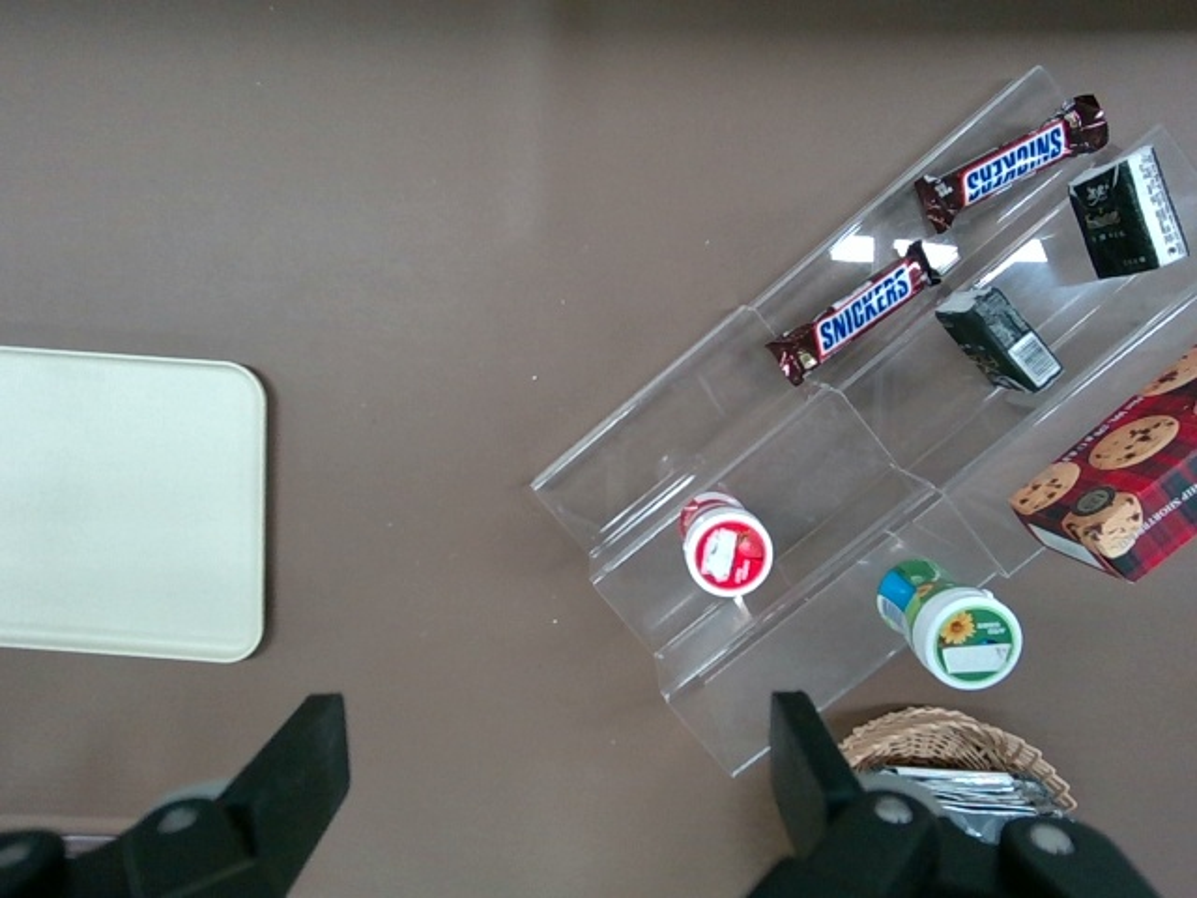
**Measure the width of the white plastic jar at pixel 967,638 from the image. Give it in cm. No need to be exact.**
5

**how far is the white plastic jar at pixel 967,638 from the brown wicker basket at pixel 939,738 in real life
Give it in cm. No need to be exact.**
27

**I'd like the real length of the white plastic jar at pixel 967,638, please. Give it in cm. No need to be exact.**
8

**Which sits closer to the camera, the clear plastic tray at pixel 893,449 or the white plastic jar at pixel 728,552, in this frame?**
white plastic jar

